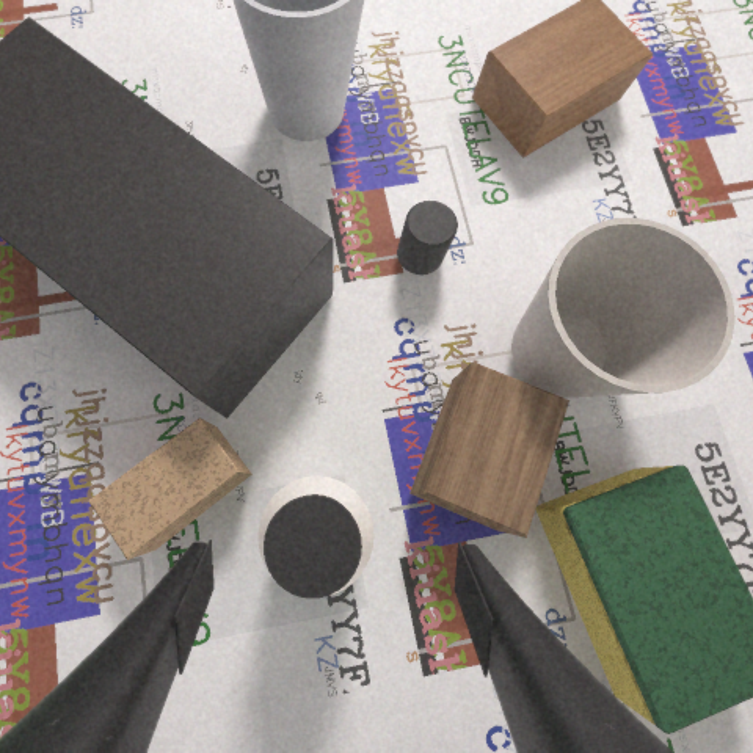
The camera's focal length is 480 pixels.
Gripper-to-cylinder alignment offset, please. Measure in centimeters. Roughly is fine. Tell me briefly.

Approximately 5 centimetres right and 10 centimetres up.

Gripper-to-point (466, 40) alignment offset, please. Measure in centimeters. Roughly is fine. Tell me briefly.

Approximately 9 centimetres right and 23 centimetres up.

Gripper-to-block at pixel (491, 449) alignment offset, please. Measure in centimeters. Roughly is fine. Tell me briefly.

Approximately 7 centimetres right and 0 centimetres up.

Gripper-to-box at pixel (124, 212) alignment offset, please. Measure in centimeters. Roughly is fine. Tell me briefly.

Approximately 10 centimetres left and 11 centimetres up.

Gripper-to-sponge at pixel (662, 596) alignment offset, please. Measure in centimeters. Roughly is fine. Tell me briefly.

Approximately 14 centimetres right and 6 centimetres down.

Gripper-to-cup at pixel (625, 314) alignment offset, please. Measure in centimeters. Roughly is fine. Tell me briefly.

Approximately 15 centimetres right and 6 centimetres up.

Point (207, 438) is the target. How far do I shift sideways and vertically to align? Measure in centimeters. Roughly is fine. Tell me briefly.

Move 6 centimetres left and 1 centimetre up.

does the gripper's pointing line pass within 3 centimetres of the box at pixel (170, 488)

no

